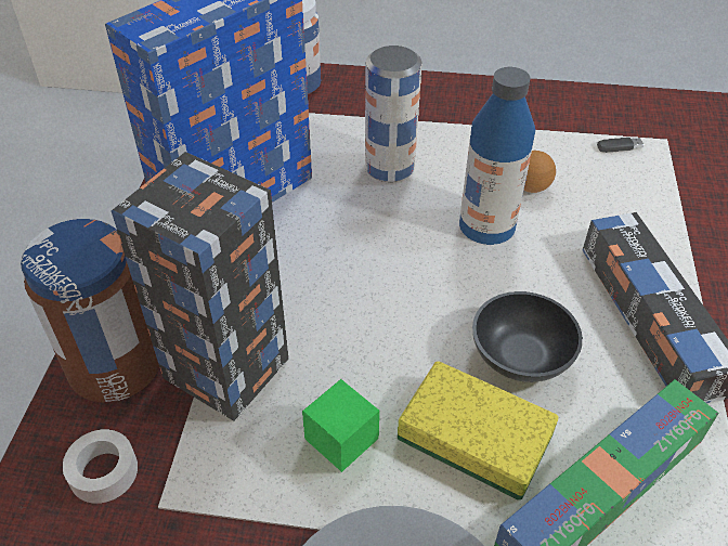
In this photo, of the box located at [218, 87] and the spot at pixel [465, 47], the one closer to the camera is the box located at [218, 87].
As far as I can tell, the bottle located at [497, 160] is 690 mm from the camera.
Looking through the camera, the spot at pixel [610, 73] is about 2134 mm away.
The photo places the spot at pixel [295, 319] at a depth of 700 mm.
